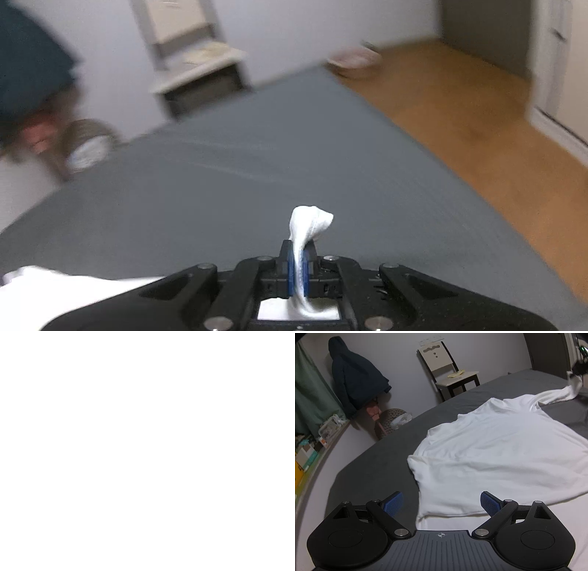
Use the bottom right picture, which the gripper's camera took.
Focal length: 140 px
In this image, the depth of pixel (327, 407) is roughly 34.2 in.
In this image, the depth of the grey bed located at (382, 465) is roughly 19.0 in.
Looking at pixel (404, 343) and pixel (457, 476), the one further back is pixel (404, 343).
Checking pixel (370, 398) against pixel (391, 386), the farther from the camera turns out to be pixel (391, 386).
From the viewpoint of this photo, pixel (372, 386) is 42.2 in away.
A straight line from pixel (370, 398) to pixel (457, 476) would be 48.0 in long.
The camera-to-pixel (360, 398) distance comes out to 41.0 in.
